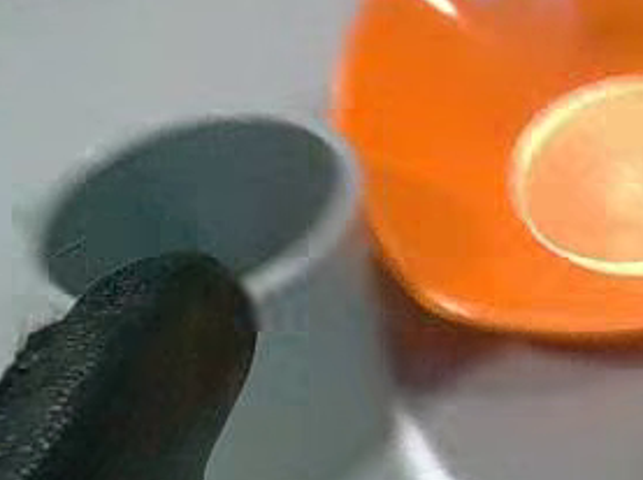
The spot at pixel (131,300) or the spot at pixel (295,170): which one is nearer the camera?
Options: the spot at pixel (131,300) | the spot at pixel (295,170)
the spot at pixel (131,300)
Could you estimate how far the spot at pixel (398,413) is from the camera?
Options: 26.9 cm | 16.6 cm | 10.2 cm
26.9 cm
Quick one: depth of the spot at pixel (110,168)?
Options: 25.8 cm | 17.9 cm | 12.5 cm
25.8 cm
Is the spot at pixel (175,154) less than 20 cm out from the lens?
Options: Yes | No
No
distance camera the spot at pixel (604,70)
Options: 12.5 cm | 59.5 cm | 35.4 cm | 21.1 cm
35.4 cm
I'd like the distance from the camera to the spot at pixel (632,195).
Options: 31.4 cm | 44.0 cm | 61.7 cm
31.4 cm
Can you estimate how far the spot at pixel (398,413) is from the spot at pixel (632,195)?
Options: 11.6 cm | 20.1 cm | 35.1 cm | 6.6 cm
11.6 cm
